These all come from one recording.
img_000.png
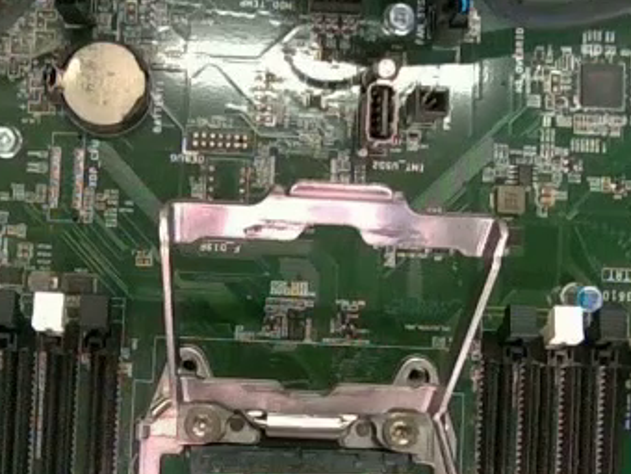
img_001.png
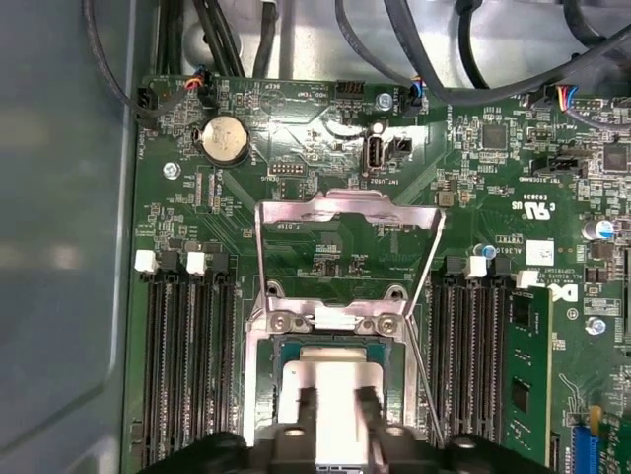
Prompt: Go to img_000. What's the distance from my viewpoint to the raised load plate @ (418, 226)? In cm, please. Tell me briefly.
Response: Around 13 cm.

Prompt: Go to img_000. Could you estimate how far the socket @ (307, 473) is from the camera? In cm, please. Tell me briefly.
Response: Roughly 16 cm.

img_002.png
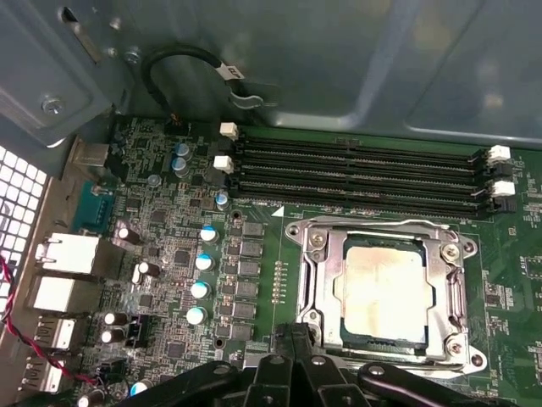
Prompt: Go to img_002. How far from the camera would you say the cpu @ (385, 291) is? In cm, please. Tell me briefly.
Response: Depth: 17 cm.

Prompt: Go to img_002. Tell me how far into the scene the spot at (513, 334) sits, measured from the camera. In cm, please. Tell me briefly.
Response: About 17 cm from the camera.

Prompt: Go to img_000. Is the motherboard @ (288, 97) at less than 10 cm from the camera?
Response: No

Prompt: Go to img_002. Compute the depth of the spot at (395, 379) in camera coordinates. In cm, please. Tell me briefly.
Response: Maybe 10 cm.

